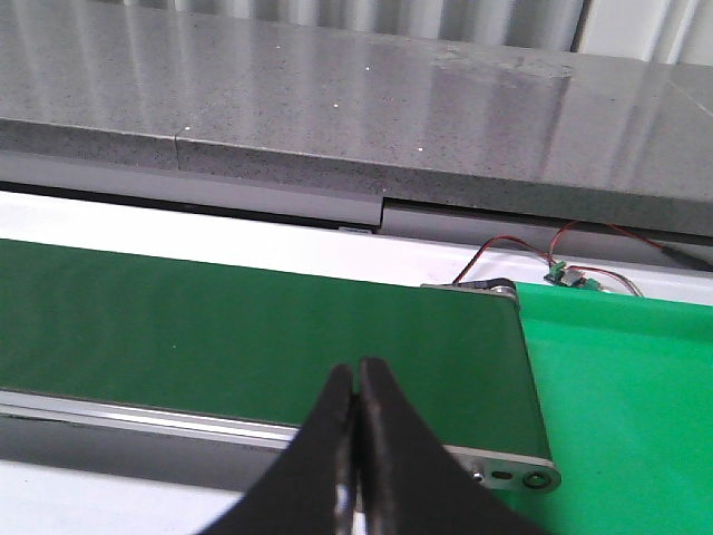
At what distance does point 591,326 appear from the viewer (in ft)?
1.629

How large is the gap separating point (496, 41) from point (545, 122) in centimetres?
41.0

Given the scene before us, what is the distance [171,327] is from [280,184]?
24.1cm

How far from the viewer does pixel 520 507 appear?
35.0 centimetres

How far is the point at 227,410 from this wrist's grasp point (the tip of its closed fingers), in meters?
0.229

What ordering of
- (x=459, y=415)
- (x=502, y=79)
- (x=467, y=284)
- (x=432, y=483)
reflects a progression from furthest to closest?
(x=502, y=79) > (x=467, y=284) > (x=459, y=415) > (x=432, y=483)

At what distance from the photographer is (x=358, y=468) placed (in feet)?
0.294

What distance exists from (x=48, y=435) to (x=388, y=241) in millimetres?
365

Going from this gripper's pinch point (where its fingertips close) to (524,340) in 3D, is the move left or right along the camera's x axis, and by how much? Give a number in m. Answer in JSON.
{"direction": "right", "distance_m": 0.115}

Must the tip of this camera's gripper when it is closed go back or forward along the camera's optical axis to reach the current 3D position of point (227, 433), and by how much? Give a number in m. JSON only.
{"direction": "forward", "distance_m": 0.201}

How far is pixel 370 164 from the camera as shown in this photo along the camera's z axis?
555 mm

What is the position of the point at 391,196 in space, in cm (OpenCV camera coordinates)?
(3.2, -6.2, 57.2)

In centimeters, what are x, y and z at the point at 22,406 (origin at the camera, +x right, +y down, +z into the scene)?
(-19.7, 8.8, 32.1)

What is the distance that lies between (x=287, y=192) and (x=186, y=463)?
0.325 metres

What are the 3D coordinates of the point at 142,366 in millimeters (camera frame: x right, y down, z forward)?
(-137, 69, 344)

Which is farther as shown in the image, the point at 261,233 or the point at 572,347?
the point at 261,233

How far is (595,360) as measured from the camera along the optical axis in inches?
18.30

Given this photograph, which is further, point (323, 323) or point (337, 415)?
point (323, 323)

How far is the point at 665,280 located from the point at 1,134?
0.712 meters

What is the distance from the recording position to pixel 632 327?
0.493m

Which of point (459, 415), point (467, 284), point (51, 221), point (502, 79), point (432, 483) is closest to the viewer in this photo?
point (432, 483)

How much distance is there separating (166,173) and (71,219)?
0.111 metres

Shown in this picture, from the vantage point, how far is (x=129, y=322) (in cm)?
37.5

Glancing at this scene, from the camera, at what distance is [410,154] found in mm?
578

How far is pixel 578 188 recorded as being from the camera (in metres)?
0.543

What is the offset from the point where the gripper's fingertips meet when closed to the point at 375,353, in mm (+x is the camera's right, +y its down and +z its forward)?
(10, 35, 252)

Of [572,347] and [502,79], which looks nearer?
[572,347]
